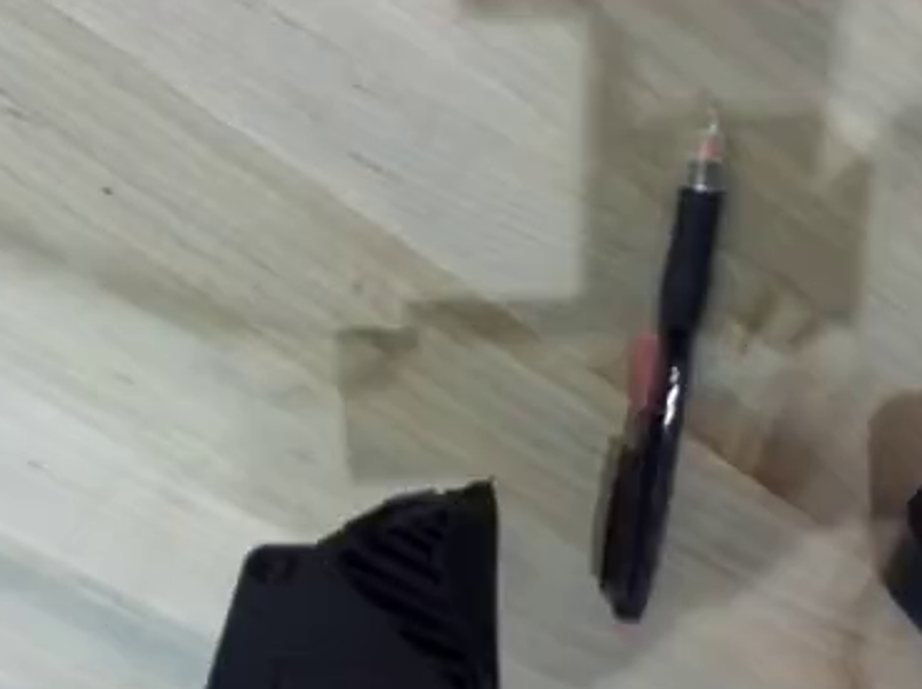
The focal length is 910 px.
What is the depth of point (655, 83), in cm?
21.8
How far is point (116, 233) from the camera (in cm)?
22.7
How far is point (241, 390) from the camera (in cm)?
24.6
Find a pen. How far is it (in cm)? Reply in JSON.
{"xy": [660, 360], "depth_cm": 24.2}
